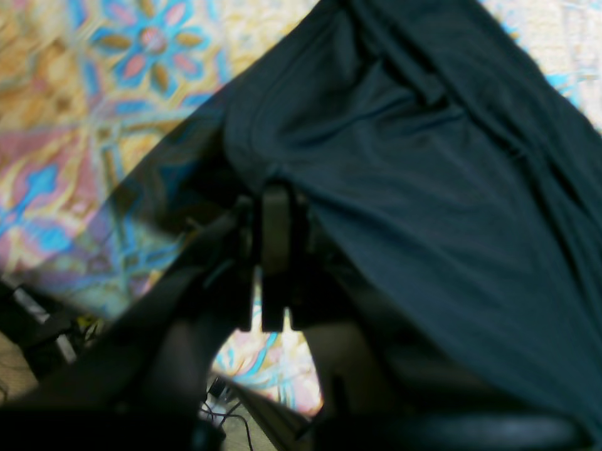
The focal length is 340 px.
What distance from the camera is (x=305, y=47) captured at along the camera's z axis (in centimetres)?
25.4

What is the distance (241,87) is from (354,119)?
0.09m

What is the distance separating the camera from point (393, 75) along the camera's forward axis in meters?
0.30

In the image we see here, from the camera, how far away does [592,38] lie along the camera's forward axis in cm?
47.9

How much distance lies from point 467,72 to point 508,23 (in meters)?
0.10

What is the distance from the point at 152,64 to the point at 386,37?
193mm

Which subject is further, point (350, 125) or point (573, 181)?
point (573, 181)

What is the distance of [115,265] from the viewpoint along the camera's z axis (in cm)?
18.2

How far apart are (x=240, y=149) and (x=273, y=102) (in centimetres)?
4.4

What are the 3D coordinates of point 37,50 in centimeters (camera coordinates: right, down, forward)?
(-14.2, -9.4, 17.1)

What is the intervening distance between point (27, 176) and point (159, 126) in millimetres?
74

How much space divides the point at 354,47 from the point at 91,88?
197mm

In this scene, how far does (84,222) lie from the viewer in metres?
0.18

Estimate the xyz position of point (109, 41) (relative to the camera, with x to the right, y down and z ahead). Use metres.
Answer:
(-0.111, -0.107, 0.188)

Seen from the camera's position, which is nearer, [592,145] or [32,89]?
[32,89]

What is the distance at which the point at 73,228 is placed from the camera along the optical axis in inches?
6.80

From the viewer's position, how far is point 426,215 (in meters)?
0.29

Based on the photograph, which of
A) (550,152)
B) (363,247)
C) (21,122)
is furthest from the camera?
(550,152)

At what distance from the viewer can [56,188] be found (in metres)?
0.17

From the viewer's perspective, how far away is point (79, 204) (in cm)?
17.5

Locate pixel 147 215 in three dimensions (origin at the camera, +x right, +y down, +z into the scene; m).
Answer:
(-0.090, -0.006, 0.192)

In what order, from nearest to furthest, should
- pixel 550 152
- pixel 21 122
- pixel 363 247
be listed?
pixel 21 122
pixel 363 247
pixel 550 152

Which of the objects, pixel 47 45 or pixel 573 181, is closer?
pixel 47 45
